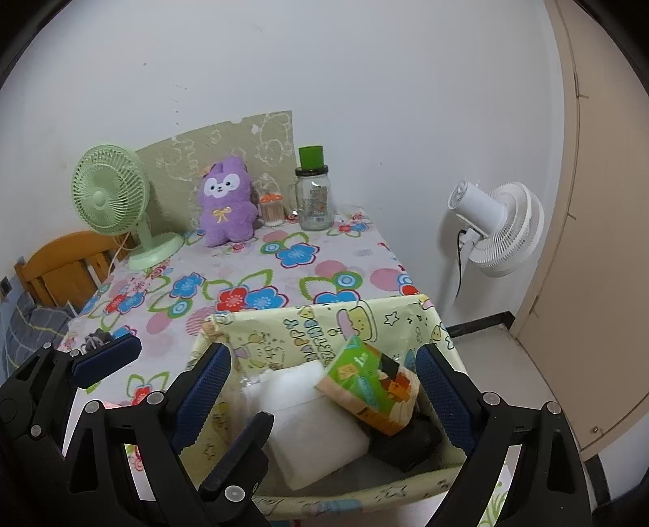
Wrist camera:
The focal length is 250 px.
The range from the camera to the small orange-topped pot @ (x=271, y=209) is 57.5 centimetres.
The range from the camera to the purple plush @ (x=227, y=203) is 51.6 centimetres.
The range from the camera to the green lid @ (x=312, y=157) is 47.0 centimetres.
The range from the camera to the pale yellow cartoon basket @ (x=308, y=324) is 20.5 centimetres.
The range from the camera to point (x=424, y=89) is 49.5 centimetres.
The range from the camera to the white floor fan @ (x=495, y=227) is 53.8 centimetres.
